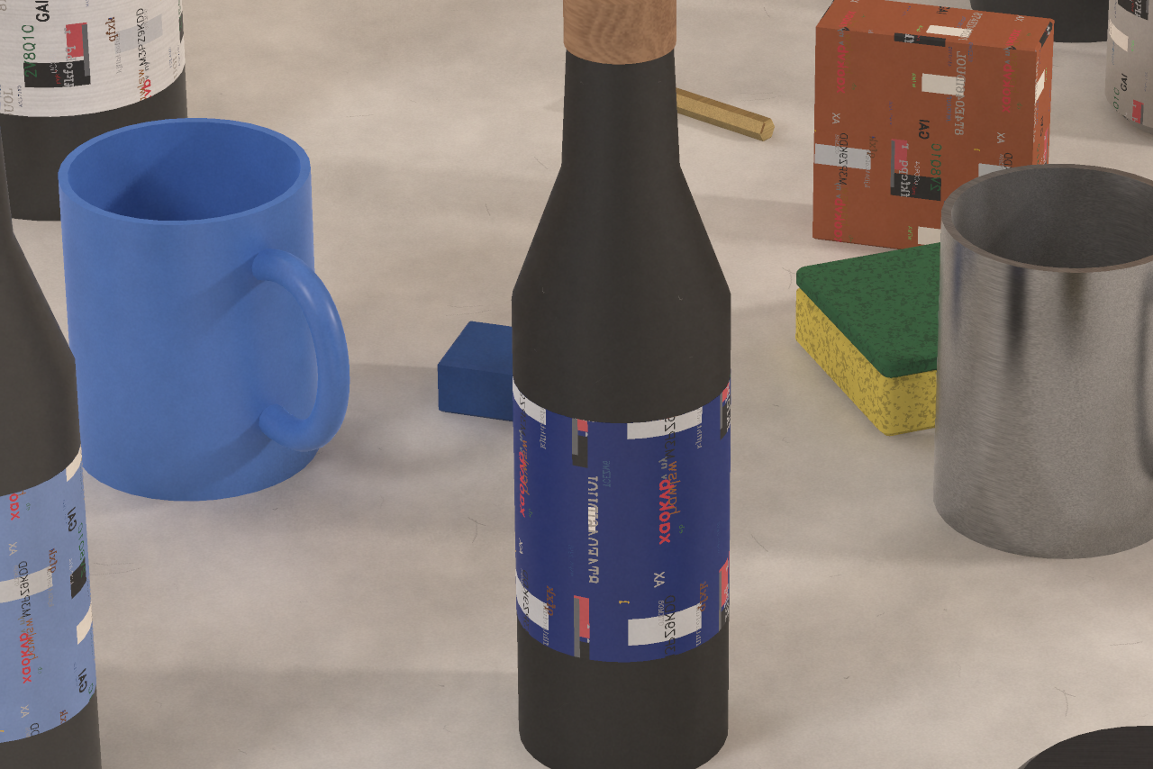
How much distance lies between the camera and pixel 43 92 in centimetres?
165.1

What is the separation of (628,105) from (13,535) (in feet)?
0.650

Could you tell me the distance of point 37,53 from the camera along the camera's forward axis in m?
1.644

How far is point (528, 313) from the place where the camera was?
1.296 meters

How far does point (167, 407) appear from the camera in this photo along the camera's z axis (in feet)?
4.855

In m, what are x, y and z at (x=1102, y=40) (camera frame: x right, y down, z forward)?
(0.197, -0.129, 1.803)

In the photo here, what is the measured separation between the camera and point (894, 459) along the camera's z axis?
4.969 ft

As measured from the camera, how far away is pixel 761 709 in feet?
4.536

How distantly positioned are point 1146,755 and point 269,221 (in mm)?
335

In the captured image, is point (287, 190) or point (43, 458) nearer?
point (43, 458)

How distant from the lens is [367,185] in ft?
5.570

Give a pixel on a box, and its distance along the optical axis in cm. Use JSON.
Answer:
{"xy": [921, 113], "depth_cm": 162.1}

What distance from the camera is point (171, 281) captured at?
145.9 centimetres

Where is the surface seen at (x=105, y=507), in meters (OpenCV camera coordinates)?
(-0.146, 0.038, 1.492)

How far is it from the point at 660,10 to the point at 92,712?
25.1 cm

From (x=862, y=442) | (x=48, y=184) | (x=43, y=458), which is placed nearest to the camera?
(x=43, y=458)

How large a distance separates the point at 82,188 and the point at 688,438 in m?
0.282

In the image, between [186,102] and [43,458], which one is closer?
[43,458]
